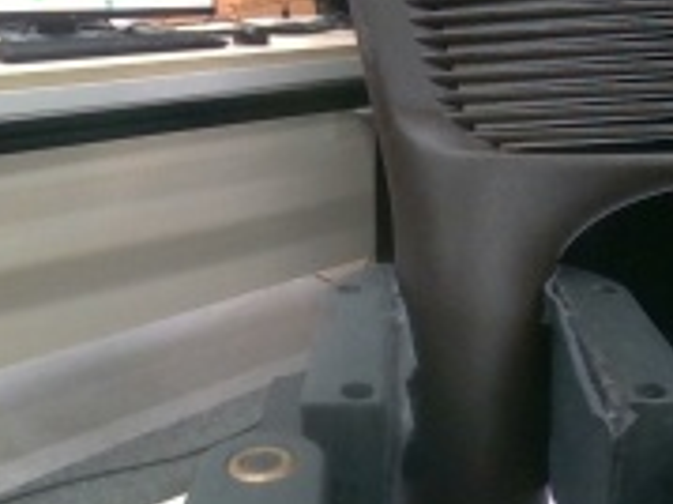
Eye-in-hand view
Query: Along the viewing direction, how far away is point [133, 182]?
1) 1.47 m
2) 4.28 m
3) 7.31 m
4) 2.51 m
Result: 1
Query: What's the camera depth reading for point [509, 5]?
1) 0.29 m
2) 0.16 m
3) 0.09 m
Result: 3
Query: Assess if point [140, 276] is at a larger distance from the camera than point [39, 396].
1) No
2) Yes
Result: 1
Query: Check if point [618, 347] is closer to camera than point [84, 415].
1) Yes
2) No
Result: 1
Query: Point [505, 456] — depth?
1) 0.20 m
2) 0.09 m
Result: 2
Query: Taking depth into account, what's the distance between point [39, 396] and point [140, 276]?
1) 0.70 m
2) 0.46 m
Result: 2
